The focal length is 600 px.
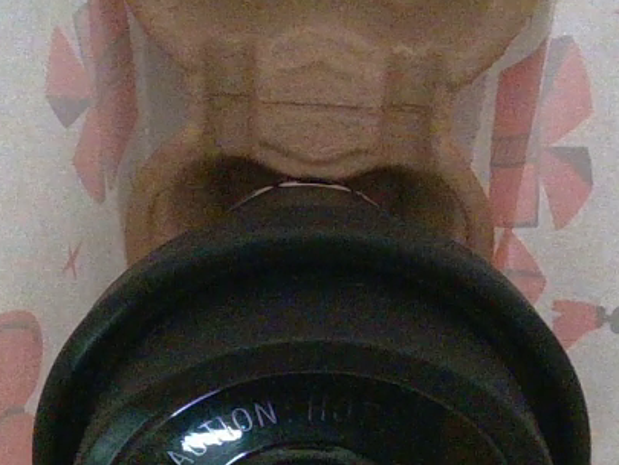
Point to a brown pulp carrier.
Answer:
(323, 52)

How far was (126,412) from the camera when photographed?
70mm

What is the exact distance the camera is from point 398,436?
0.072m

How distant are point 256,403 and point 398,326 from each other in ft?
0.064

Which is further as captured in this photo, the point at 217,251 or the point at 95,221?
the point at 95,221

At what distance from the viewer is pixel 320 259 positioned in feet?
0.270

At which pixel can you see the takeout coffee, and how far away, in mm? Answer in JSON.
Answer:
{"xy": [315, 419], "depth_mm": 71}

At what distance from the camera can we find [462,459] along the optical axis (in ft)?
0.238

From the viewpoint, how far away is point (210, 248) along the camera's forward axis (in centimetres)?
8.2

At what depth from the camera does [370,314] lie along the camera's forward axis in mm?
75

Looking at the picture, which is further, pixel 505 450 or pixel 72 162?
pixel 72 162

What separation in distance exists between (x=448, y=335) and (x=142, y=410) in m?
0.039

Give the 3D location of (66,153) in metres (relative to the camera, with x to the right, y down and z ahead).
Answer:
(-0.056, -0.018, 0.139)

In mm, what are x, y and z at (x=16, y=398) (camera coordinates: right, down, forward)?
(-58, 33, 115)

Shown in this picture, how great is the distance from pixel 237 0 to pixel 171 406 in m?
0.131

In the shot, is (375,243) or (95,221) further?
(95,221)

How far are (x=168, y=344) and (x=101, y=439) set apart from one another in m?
0.014

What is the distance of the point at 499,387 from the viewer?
73mm

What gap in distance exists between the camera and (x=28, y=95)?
0.399ft
